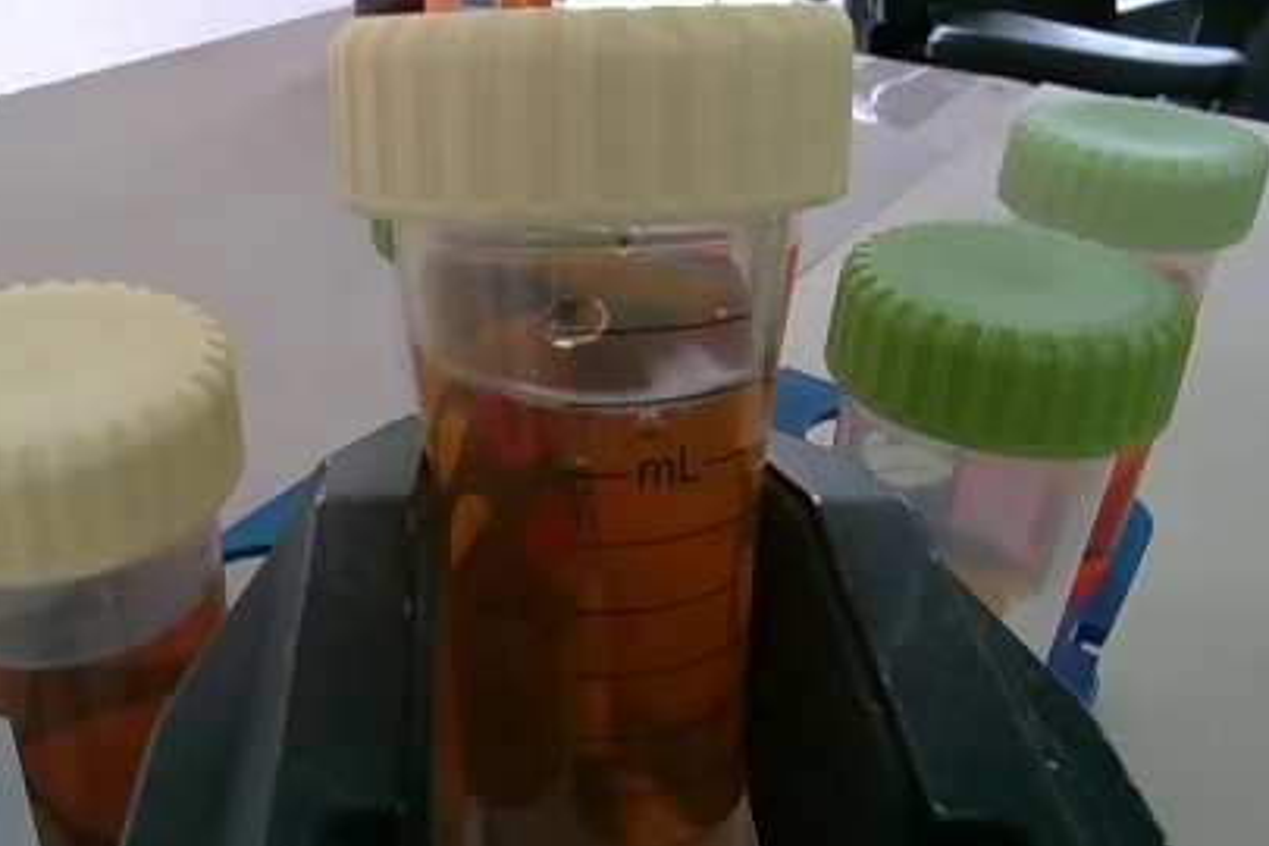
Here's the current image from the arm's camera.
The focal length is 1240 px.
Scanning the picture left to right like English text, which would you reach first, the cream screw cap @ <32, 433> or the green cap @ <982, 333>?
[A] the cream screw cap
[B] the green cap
[A]
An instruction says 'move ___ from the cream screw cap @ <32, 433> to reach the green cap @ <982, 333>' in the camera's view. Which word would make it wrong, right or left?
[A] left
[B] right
[A]
